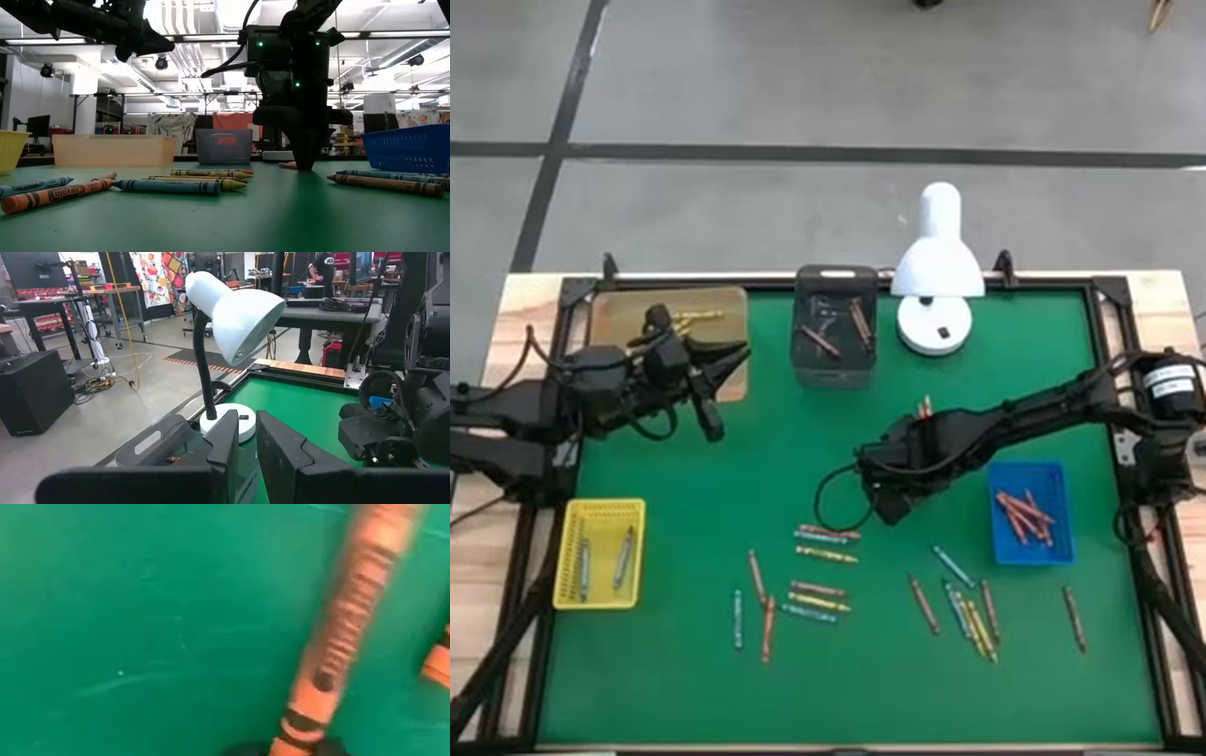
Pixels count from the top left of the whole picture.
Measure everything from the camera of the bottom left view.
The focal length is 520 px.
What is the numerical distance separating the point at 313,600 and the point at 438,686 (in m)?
0.031

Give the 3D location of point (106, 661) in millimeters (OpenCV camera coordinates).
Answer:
(-22, 6, 99)

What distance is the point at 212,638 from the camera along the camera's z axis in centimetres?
10.0

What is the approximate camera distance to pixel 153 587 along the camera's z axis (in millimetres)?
99

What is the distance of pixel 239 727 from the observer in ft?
0.334

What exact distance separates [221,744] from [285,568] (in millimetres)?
36

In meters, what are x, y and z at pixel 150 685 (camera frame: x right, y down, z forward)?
(-0.014, 0.011, 0.100)

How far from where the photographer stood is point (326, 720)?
100 mm

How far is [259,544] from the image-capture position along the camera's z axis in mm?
99

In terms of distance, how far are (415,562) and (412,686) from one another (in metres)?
0.025

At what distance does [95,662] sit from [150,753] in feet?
0.068

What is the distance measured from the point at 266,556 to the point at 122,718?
0.042 metres

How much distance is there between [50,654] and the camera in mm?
99

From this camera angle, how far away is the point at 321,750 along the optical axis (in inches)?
3.82

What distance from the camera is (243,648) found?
100mm

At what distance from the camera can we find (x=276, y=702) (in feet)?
0.333

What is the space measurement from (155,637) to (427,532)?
0.056m

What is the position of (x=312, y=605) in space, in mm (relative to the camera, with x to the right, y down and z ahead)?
(17, -5, 100)
